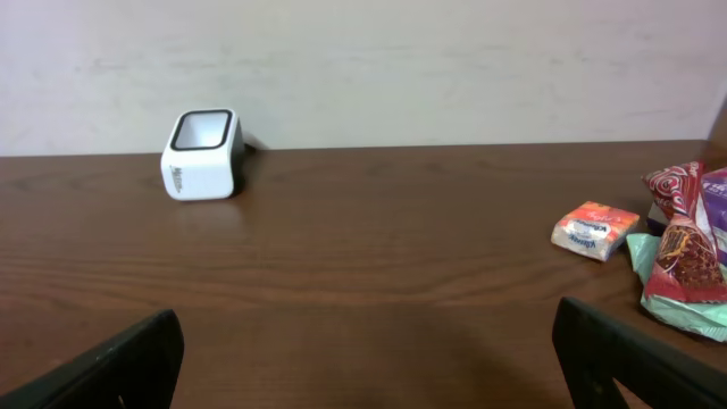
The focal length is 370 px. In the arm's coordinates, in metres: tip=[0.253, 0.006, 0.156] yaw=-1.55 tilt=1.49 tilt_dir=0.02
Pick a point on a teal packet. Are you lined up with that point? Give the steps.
Teal packet: pixel (700, 318)
Spot straight below the gripper: below the picture
Error right in the picture ≈ 0.244 m
Error up in the picture ≈ 0.128 m
Picture right, in the arm's axes = (cos(yaw), sin(yaw)) = (cos(-1.55), sin(-1.55)) = (0.021, -1.000)
Picture up, in the arm's axes = (-sin(yaw), cos(yaw)) = (1.000, 0.021)
Move = error right × picture right + error up × picture up = 0.244 × (0.021, -1.000) + 0.128 × (1.000, 0.021) = (0.133, -0.241) m
Goal = tip + move = (0.253, 0.006) + (0.133, -0.241) = (0.386, -0.235) m
Distance to move = √(0.133² + (-0.241)²) = 0.275 m
Lined up (within 0.02 m)? 0.275 ≥ 0.02, so no
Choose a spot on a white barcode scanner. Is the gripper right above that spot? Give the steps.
White barcode scanner: pixel (206, 147)
Spot straight below the gripper: below the picture
Error right in the picture ≈ -0.199 m
Error up in the picture ≈ 0.374 m
Picture right, in the arm's axes = (cos(yaw), sin(yaw)) = (cos(-1.55), sin(-1.55)) = (0.021, -1.000)
Picture up, in the arm's axes = (-sin(yaw), cos(yaw)) = (1.000, 0.021)
Move = error right × picture right + error up × picture up = -0.199 × (0.021, -1.000) + 0.374 × (1.000, 0.021) = (0.370, 0.207) m
Goal = tip + move = (0.253, 0.006) + (0.370, 0.207) = (0.623, 0.213) m
Distance to move = √(0.370² + 0.207²) = 0.424 m
Lined up (within 0.02 m)? 0.424 ≥ 0.02, so no
